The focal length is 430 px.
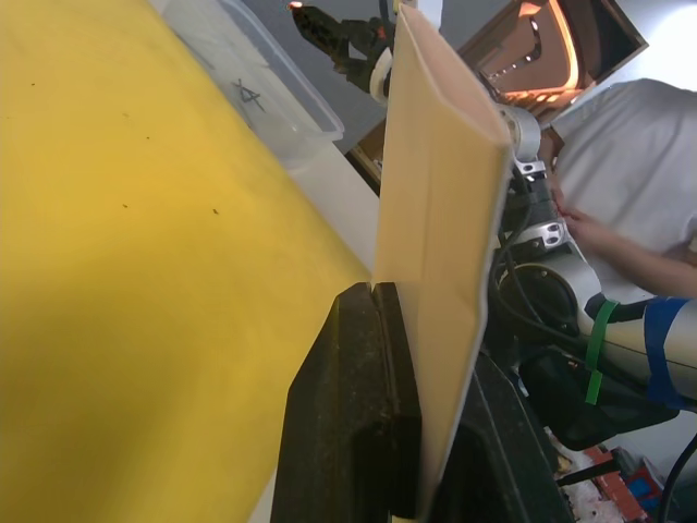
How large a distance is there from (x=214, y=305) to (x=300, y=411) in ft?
0.62

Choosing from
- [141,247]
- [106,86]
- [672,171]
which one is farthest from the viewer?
[672,171]

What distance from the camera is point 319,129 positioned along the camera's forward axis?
53.6 centimetres

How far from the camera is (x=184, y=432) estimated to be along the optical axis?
17.8 cm

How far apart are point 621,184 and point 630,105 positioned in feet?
0.59

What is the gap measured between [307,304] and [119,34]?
0.26 m

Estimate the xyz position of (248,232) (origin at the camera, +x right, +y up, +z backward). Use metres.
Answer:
(-0.076, 0.020, -0.307)

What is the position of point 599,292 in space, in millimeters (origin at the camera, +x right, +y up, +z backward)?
(203, -27, -359)

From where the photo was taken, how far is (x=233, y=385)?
21.5 cm

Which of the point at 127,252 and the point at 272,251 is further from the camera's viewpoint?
the point at 272,251

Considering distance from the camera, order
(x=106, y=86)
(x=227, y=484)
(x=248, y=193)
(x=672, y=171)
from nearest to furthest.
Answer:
(x=227, y=484) < (x=106, y=86) < (x=248, y=193) < (x=672, y=171)

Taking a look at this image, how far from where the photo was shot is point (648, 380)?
306 millimetres

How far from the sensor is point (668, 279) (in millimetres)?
871

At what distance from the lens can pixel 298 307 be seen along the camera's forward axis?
0.30m

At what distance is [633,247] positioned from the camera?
89.6 cm

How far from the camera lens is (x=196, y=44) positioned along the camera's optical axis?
441 mm

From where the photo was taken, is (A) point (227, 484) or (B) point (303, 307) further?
(B) point (303, 307)

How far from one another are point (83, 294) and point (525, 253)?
1.055ft

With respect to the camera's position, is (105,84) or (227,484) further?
(105,84)

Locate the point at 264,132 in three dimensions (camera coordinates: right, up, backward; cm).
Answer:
(-9.5, 13.2, -44.3)

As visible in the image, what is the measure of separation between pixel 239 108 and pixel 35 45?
0.21 meters

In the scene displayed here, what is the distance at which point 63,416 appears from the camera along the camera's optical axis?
146 mm
